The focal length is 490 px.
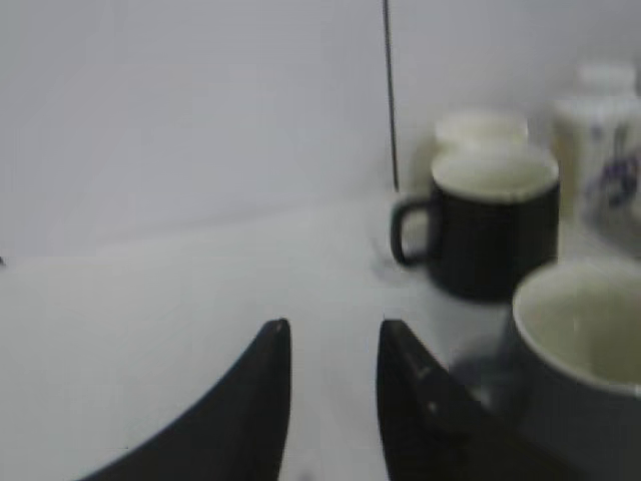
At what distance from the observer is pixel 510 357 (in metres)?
0.214

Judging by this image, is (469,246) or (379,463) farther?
(469,246)

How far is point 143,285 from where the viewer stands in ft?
1.342

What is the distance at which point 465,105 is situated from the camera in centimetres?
46.6

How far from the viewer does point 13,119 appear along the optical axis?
1.340 feet

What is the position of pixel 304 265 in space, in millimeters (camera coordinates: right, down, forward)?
(-13, 34, 403)

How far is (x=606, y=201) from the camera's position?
39.7cm

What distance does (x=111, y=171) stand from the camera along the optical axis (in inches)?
17.47

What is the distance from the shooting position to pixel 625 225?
39.5 centimetres

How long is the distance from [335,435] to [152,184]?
29.2cm

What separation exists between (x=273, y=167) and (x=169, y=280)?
140 millimetres

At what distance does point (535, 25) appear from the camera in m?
0.439

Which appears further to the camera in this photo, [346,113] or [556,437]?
[346,113]

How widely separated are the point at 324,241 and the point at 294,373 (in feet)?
0.488

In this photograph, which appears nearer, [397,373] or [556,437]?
[397,373]

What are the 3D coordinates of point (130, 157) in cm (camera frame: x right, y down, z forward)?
(-16.9, -5.9, 44.0)

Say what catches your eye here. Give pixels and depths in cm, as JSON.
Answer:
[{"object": "gray cup", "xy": [582, 351], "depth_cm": 25.2}, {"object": "black mug", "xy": [490, 220], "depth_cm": 30.5}, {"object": "pale paper cup", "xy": [482, 129], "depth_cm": 41.6}]

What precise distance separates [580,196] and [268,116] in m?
0.268
